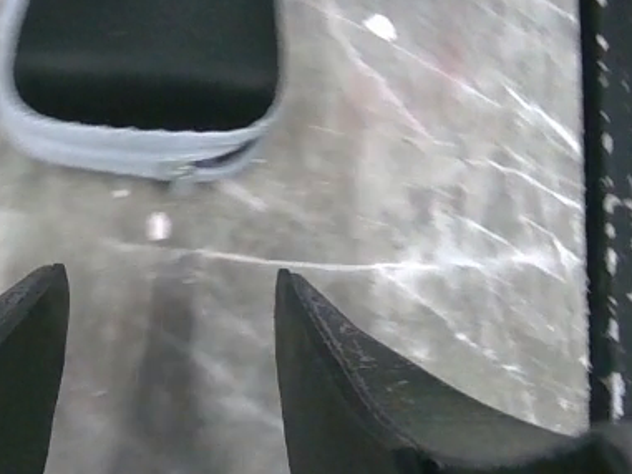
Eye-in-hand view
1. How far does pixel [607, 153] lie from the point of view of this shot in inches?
10.1 inches from the camera.
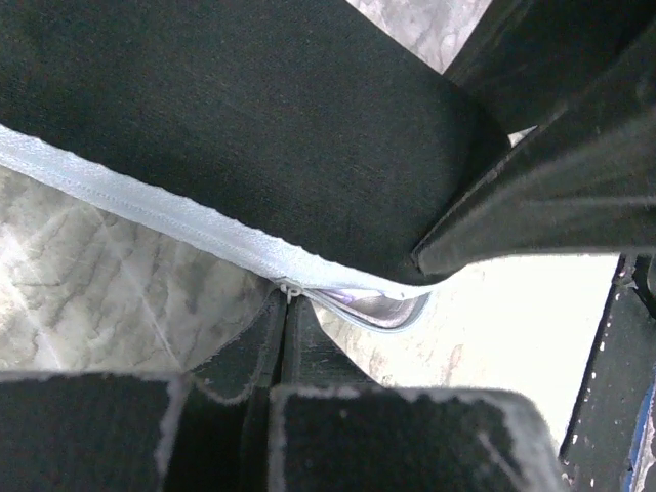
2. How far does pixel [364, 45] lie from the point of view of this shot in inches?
4.8 inches from the camera.
